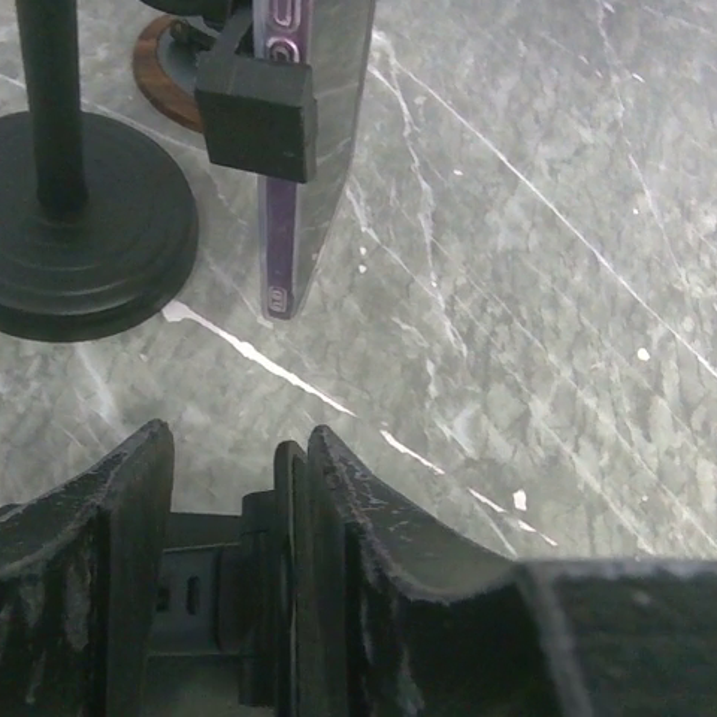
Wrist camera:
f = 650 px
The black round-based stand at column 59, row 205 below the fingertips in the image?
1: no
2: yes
1
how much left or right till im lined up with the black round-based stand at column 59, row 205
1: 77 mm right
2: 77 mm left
2
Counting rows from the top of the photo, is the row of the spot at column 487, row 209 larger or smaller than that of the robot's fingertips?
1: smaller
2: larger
1
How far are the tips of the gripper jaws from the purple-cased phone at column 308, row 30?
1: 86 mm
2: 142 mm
1
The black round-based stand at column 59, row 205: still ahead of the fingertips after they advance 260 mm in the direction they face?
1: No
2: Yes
1
